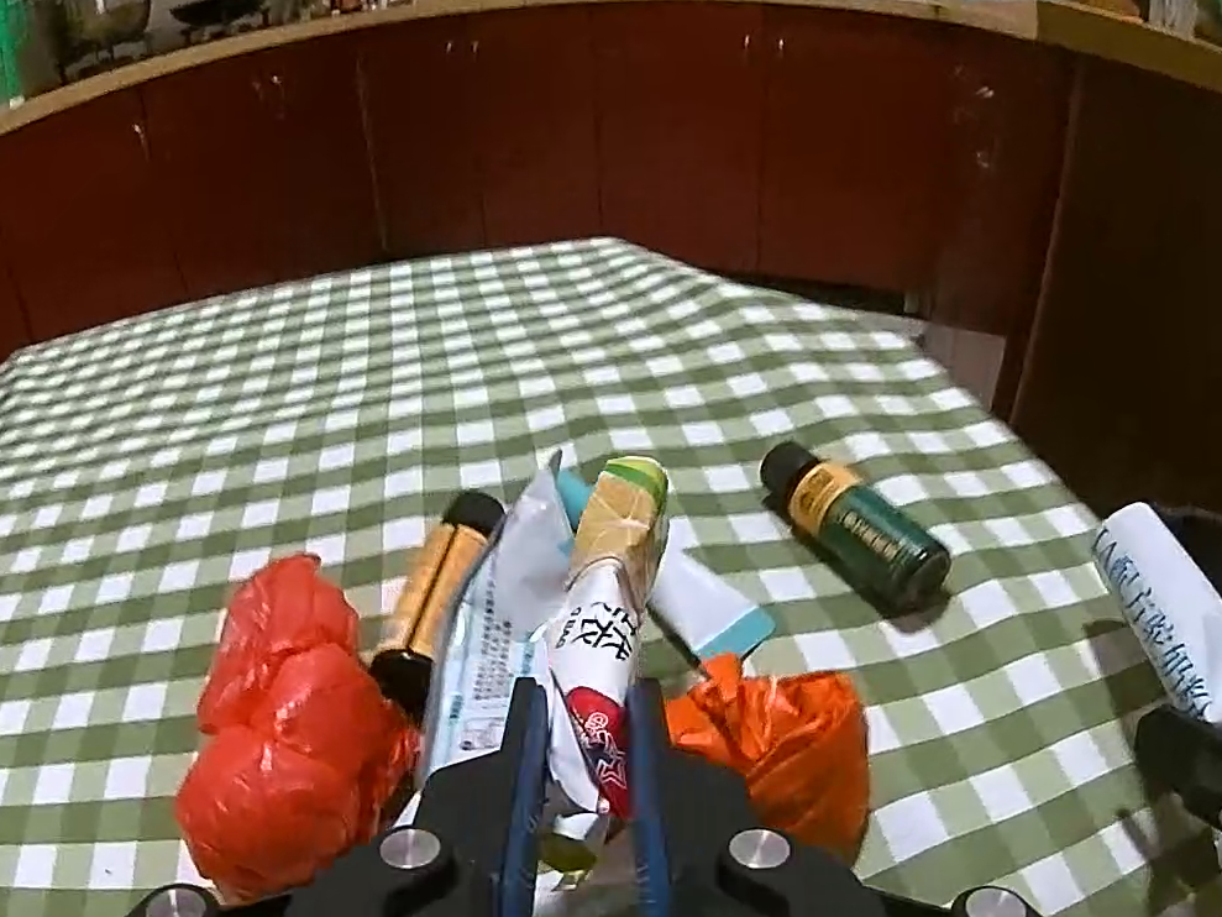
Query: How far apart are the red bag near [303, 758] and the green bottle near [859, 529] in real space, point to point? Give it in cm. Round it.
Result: The actual distance between the red bag near [303, 758] and the green bottle near [859, 529] is close to 16cm.
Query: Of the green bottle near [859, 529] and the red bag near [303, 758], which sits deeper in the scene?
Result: As for the green bottle near [859, 529] and the red bag near [303, 758], the farther away is the green bottle.
